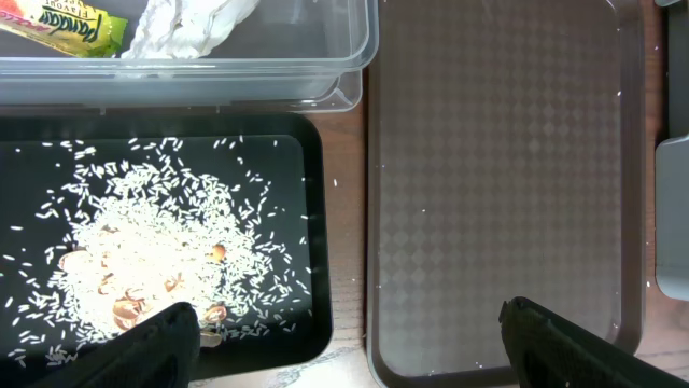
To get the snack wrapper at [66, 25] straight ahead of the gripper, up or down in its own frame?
up
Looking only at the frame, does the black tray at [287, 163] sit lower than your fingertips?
no
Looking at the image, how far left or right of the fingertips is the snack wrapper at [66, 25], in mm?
198 millimetres to the left
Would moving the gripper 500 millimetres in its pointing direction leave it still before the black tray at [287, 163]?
no
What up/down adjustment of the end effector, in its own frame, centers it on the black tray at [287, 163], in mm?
34 millimetres down
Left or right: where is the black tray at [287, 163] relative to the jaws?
left
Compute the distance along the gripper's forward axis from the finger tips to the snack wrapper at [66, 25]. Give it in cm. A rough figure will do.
20 centimetres
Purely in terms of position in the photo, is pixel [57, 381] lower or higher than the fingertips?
lower
